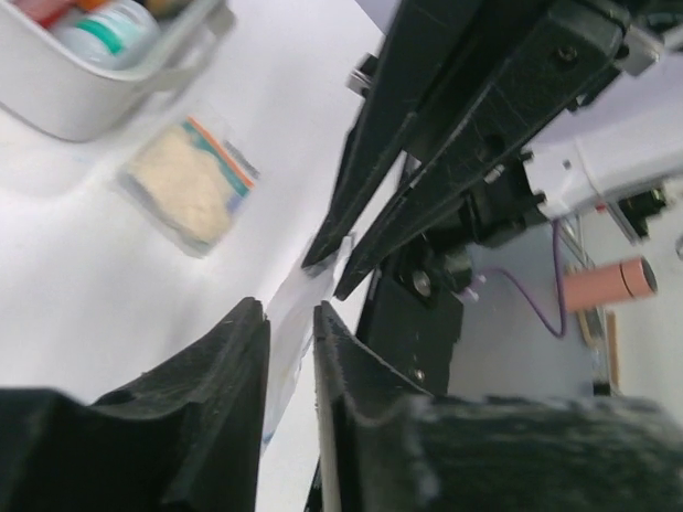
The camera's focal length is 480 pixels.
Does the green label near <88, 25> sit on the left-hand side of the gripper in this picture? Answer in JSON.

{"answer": true}

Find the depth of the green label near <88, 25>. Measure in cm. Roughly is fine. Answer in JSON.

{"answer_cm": 31}

